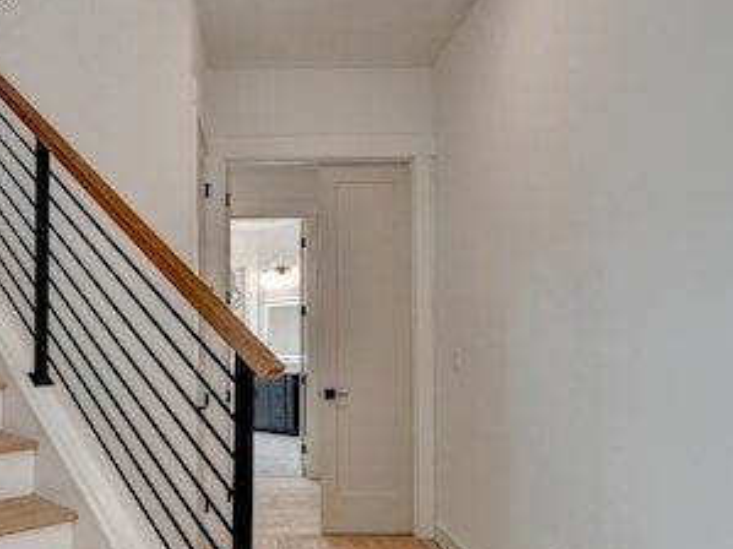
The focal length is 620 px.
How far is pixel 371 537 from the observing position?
3634 millimetres

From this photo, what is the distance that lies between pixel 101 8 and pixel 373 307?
2.17m

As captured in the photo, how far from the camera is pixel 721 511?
1.52 m

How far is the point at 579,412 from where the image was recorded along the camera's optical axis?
84.6 inches

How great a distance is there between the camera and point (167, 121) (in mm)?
2718

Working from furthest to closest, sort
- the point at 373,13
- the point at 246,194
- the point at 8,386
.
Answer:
1. the point at 246,194
2. the point at 373,13
3. the point at 8,386

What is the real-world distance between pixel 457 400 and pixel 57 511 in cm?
221

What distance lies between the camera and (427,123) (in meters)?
3.92

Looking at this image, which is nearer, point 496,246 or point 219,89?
point 496,246

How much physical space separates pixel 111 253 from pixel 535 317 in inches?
70.1

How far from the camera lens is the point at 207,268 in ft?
10.5

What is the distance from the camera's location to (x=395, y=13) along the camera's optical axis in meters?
3.29

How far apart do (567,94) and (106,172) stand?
1.86 meters

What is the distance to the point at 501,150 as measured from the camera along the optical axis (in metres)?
2.90

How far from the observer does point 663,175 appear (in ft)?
5.94

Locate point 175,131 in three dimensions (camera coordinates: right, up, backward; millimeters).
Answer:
(-858, 616, -2716)

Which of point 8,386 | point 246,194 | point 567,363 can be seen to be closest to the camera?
point 8,386

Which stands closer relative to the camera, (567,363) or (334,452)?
(567,363)

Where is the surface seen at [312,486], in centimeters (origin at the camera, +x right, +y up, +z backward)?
(-48, -177, -498)

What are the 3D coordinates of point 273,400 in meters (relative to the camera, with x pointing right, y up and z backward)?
(-1.26, -1.66, -7.87)

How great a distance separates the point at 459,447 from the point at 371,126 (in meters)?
1.93

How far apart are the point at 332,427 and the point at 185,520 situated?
1.30 metres

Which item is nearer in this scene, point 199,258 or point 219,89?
point 199,258
